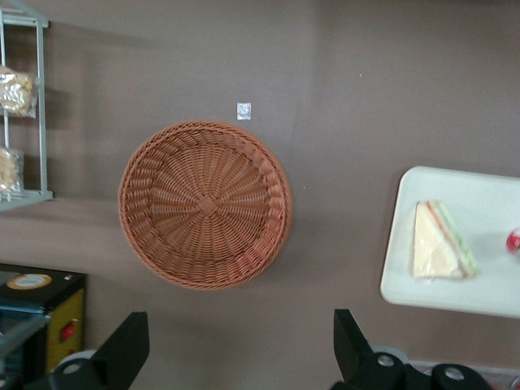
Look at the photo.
What is the current distance between the fingertips and the round reddish-brown wicker basket at <205, 203>? Answer: ~42.3 centimeters
